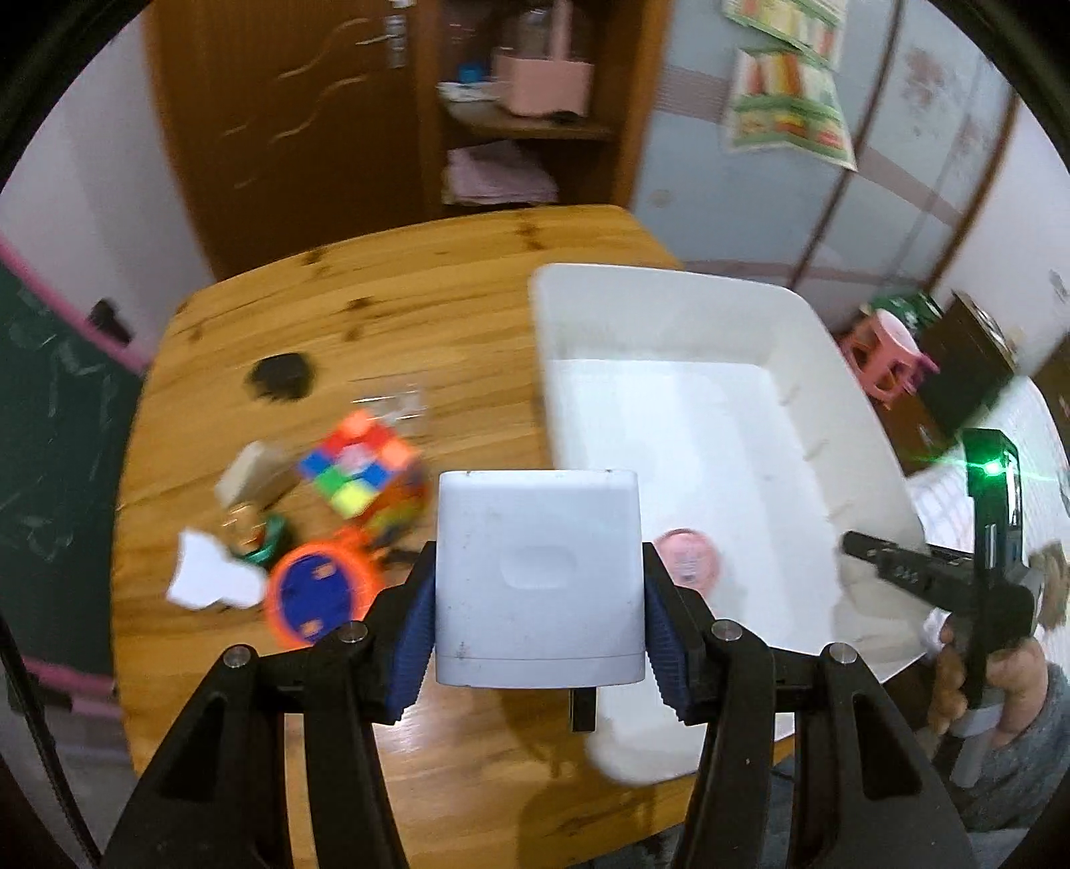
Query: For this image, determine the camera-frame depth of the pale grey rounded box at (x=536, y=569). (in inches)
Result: ~3.7 inches
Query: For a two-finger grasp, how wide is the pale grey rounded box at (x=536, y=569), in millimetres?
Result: ~50 millimetres
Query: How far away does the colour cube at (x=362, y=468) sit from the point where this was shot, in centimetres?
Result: ~22.5 centimetres
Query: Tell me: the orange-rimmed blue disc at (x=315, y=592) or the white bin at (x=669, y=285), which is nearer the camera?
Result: the orange-rimmed blue disc
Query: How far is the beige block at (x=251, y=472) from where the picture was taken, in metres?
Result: ~0.233 metres
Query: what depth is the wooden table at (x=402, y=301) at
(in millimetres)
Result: ~386 millimetres
